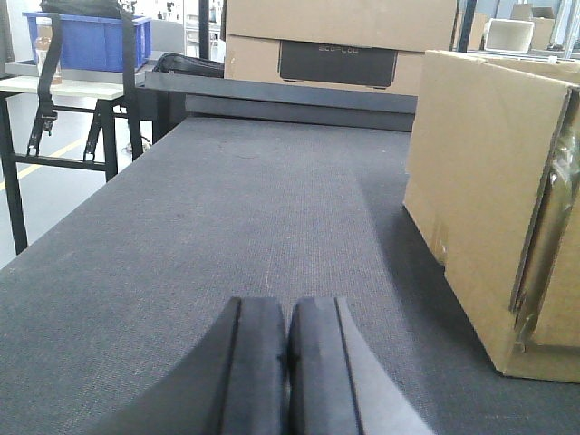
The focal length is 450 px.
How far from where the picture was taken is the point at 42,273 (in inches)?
15.33

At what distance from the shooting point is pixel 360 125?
0.990 metres

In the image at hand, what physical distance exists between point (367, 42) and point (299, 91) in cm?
17.6

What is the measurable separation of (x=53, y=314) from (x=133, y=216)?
180mm

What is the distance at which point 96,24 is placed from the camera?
1.416 m

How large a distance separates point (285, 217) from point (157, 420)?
0.466m

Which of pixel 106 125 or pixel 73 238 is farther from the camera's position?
pixel 106 125

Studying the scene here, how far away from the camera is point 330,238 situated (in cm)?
48.3

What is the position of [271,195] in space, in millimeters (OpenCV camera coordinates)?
(-12, -4, 592)

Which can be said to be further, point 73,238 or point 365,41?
point 365,41

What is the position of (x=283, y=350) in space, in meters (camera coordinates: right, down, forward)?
(0.001, 0.028, 0.084)

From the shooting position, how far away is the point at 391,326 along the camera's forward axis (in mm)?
351

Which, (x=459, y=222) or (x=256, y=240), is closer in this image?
(x=459, y=222)

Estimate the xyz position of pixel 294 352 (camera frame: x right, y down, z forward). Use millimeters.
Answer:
(3, 28, 83)

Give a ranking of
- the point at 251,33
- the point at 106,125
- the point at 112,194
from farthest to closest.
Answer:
the point at 106,125 → the point at 251,33 → the point at 112,194

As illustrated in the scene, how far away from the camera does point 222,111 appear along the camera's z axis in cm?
98.8

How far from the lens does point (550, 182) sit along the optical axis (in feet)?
0.839

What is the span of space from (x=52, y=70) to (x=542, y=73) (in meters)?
1.322

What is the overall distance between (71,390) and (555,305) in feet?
0.978

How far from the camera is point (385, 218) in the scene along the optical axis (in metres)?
0.543

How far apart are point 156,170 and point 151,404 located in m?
0.613

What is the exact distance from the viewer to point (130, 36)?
4.520 ft

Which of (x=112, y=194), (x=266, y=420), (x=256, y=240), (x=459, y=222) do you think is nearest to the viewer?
(x=266, y=420)
